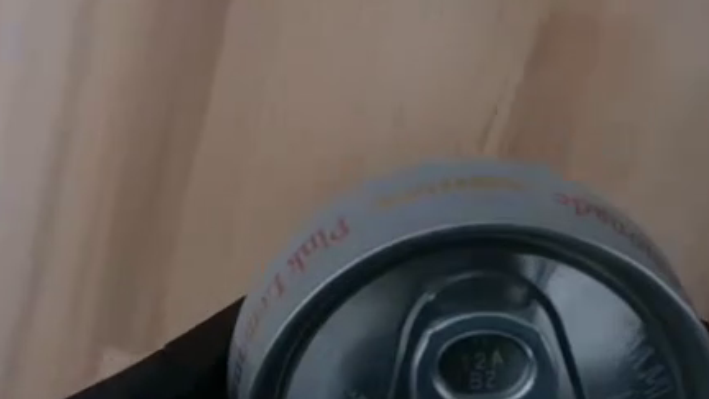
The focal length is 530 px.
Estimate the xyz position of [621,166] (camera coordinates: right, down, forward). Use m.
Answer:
(0.098, -0.012, 0.189)

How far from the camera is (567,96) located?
0.620 feet

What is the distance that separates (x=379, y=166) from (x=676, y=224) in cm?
11.3

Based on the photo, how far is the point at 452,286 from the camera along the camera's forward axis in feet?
0.21

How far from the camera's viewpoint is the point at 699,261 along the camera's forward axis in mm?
188

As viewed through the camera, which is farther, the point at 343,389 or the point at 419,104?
the point at 419,104

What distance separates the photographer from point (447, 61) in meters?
0.19

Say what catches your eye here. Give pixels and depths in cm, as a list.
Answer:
- pale can (483, 353): 6.3 cm

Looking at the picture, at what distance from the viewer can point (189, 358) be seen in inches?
2.85

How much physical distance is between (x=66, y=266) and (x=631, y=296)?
0.687 ft

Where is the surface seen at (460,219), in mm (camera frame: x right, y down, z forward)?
(12, 2, 62)

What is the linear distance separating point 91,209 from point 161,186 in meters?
0.03

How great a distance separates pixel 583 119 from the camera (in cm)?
18.9

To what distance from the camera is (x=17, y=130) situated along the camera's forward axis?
21.0 cm

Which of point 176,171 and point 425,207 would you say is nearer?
point 425,207

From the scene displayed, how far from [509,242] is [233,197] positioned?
156 millimetres

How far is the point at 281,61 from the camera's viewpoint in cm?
19.8

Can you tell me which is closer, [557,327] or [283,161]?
[557,327]
